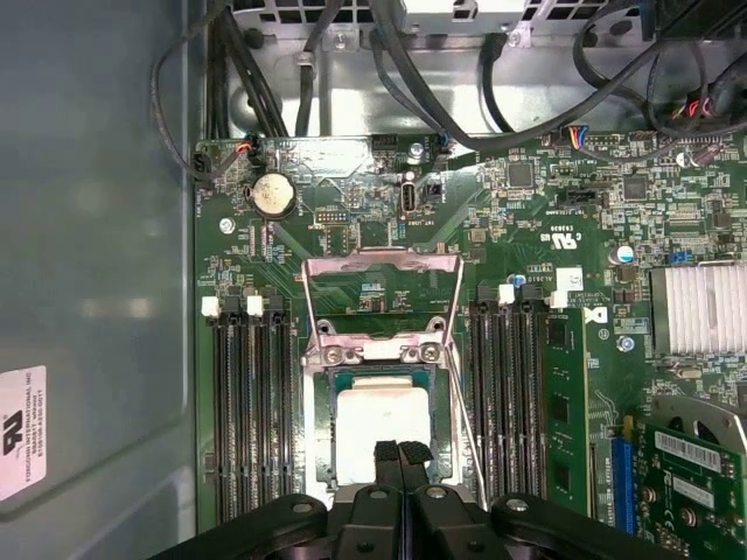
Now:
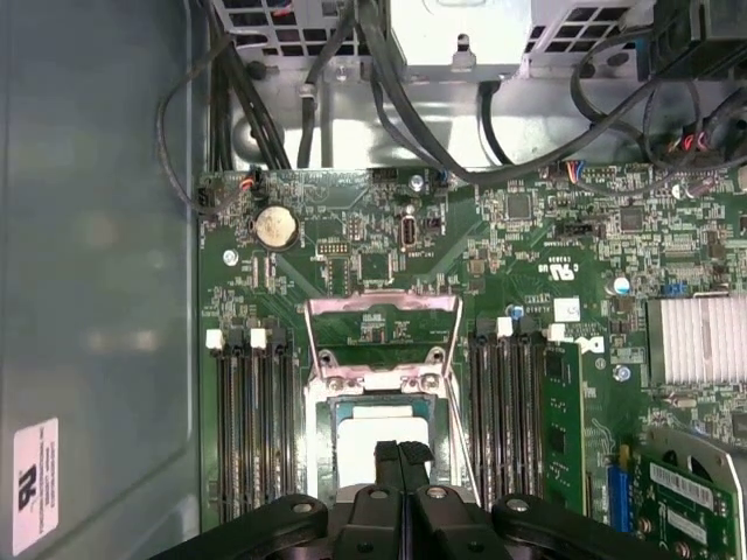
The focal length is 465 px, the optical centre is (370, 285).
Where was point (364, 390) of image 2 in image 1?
[363, 360]
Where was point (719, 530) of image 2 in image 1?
[727, 492]
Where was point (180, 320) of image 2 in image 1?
[175, 288]
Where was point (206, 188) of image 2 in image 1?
[202, 154]
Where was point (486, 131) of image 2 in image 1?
[487, 100]
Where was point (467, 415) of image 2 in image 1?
[468, 386]
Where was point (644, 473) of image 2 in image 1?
[649, 441]
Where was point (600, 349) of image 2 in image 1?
[603, 319]
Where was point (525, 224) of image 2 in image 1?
[527, 192]
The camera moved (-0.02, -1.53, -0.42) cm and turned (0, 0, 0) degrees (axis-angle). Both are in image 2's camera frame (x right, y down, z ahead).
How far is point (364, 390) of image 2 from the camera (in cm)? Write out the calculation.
Same point in image 1: (363, 360)
Lens distortion: small
Without the rotation = (363, 360) rotated by (0, 0, 0) degrees = (363, 360)
Shift in y = 360 - 390 = -30 px
Pixels from centre = 360 - 285 = 75 px
Depth = (focal length * move down - pixels from centre * move ahead) / shift = (465 * (-1.53) - 75 * (-0.42)) / (-30) = (-711.45 - (-31.5)) / (-30) = -679.95 / (-30) = 22.7 cm
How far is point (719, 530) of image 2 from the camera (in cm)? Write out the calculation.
Same point in image 1: (727, 492)
Lens distortion: small
Without the rotation = (727, 492) rotated by (0, 0, 0) degrees = (727, 492)
Shift in y = 492 - 530 = -38 px
Pixels from centre = 492 - 285 = 207 px
Depth = (focal length * move down - pixels from centre * move ahead) / shift = (465 * (-1.53) - 207 * (-0.42)) / (-38) = (-711.45 - (-86.94)) / (-38) = -624.51 / (-38) = 16.4 cm
